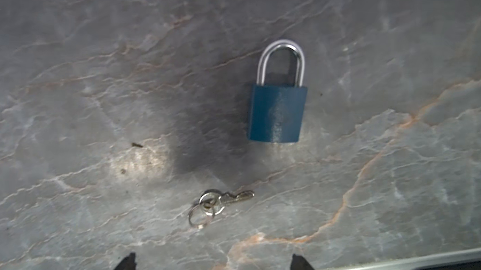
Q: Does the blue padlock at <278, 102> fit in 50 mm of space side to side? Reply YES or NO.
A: YES
